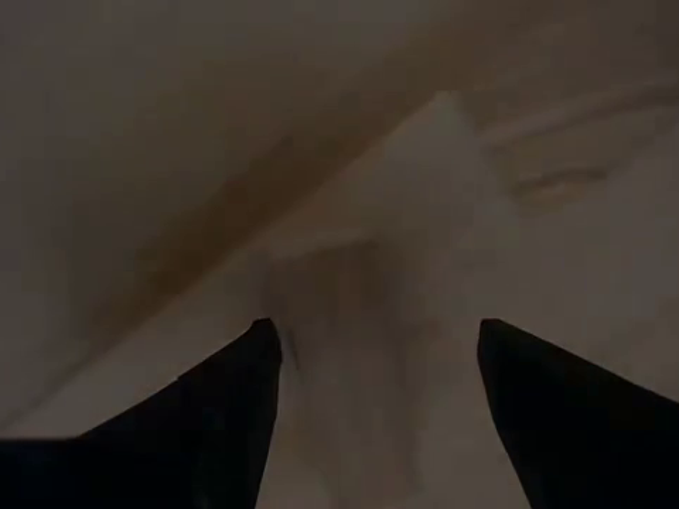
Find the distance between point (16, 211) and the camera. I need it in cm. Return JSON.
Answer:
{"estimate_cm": 10.2}
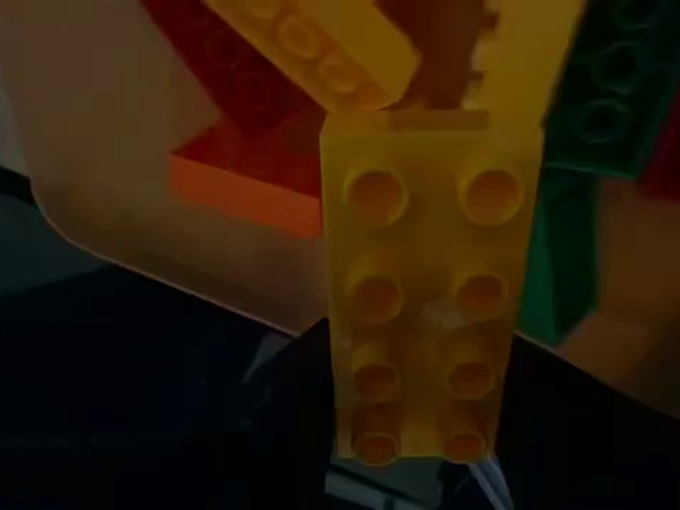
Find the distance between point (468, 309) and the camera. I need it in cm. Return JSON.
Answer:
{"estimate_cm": 7.7}
